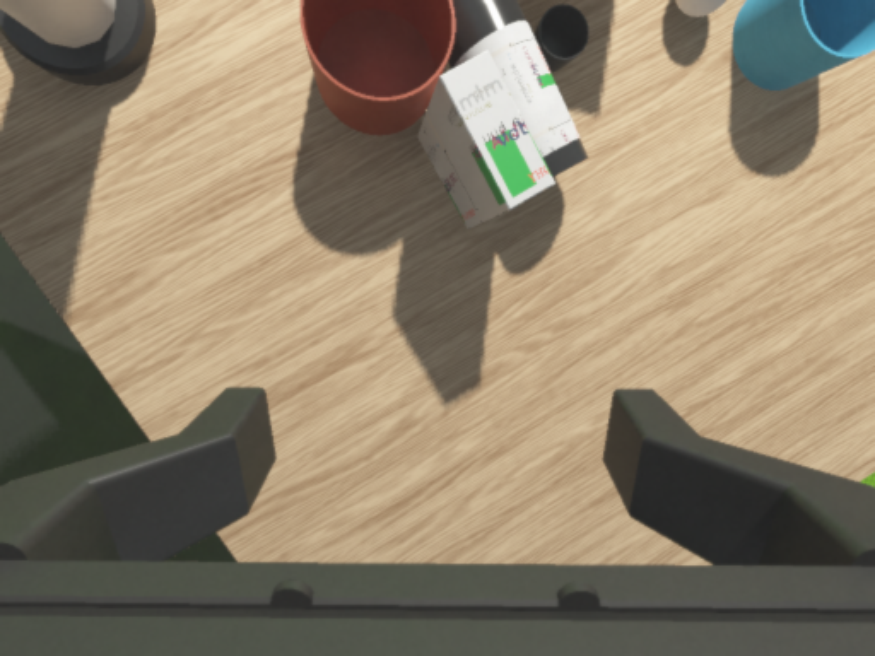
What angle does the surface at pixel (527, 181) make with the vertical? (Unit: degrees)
90
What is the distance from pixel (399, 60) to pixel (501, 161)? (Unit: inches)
5.9
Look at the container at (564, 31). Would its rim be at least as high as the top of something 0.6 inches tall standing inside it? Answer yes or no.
yes
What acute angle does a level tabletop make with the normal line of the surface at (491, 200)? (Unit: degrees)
0
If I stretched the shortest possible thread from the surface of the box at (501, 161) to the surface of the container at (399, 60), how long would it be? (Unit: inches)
0.3
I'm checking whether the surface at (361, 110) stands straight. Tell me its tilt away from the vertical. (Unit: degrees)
1
